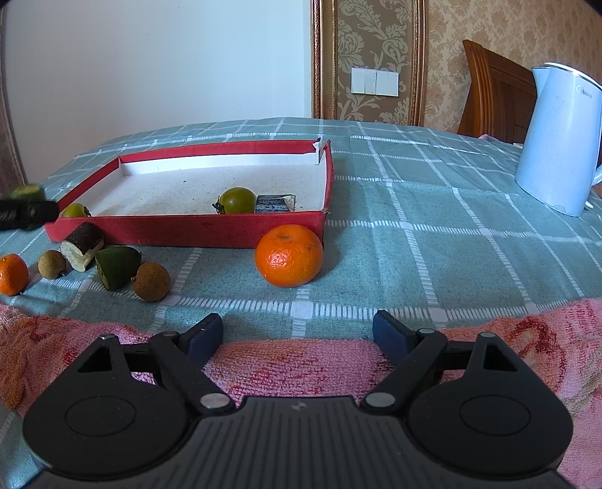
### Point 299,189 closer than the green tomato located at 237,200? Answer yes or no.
No

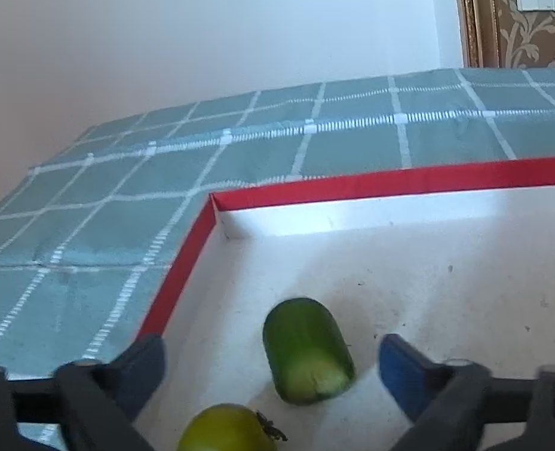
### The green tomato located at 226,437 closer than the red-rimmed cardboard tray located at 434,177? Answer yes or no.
Yes

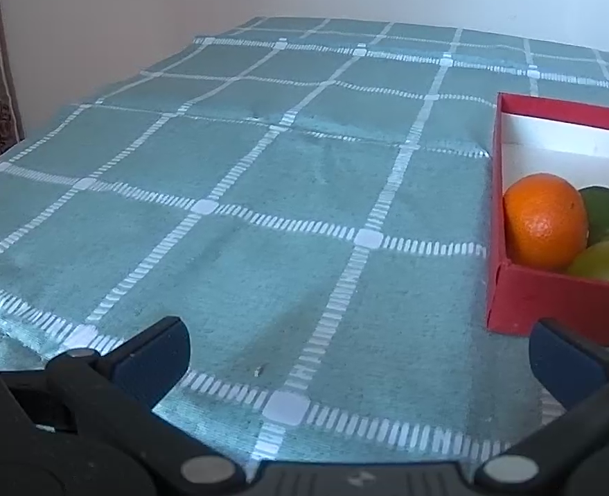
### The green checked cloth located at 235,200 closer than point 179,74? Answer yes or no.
Yes

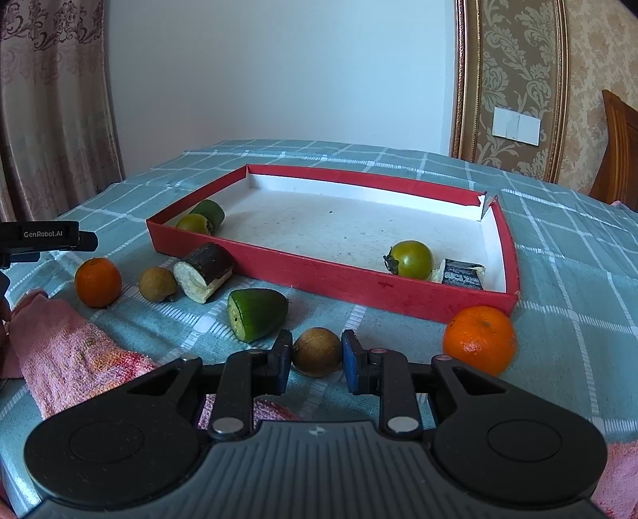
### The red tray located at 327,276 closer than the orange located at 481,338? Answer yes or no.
No

